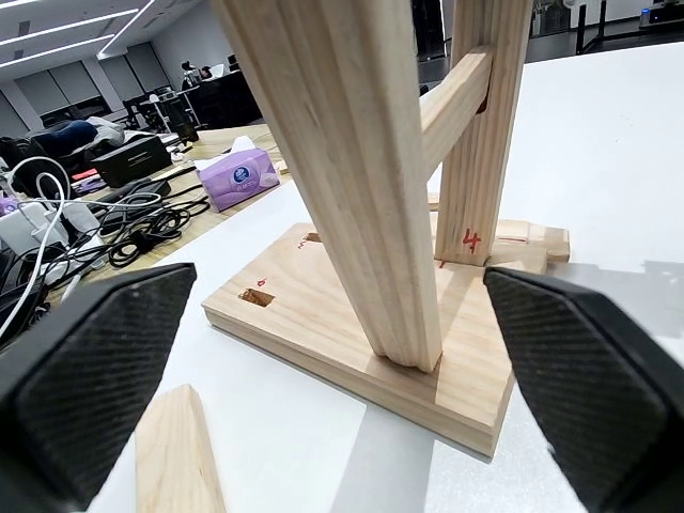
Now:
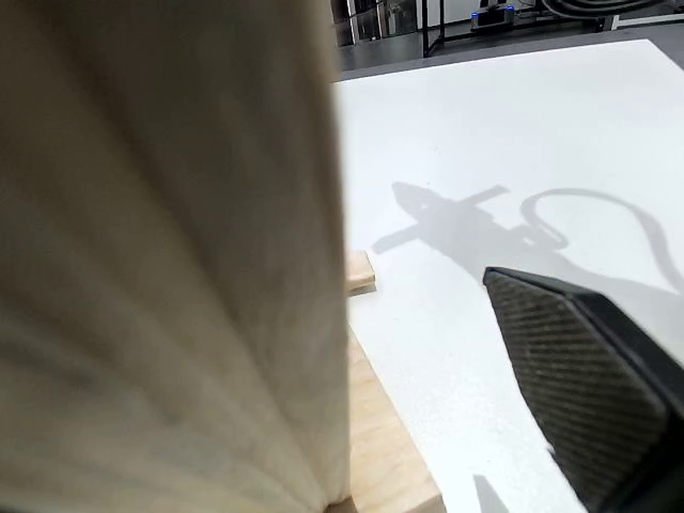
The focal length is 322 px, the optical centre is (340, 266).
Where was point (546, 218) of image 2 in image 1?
out of view
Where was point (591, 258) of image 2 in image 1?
out of view
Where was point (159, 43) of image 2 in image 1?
out of view
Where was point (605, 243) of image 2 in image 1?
out of view
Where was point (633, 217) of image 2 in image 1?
out of view
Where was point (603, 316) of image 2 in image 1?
on the gripper
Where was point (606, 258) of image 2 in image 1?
out of view
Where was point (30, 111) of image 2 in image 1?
out of view
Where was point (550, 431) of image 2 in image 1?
on the gripper
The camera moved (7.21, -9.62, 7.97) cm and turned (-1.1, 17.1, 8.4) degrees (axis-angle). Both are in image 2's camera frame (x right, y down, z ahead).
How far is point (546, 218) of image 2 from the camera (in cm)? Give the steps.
In image 1: out of view, so can't triangulate
Depth by eye ≈ 27.9 cm
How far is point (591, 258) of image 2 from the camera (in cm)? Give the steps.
In image 1: out of view, so can't triangulate
Depth by eye ≈ 23.7 cm
